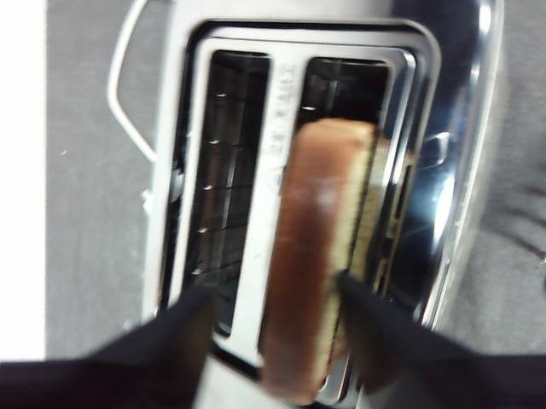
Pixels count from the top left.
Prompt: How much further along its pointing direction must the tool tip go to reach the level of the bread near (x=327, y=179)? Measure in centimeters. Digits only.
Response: 2

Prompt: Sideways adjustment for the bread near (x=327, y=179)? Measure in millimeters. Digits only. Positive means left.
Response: -15

